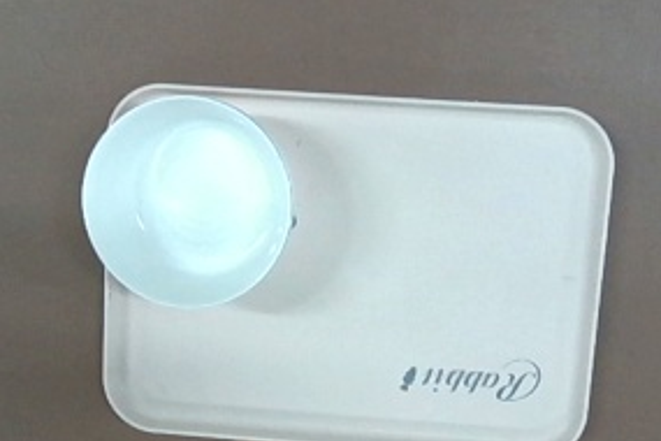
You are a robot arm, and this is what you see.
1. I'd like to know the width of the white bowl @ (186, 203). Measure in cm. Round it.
12
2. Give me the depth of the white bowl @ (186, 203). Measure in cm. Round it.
54
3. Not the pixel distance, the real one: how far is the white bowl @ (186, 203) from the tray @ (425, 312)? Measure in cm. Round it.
16
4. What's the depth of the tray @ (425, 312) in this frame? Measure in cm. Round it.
56
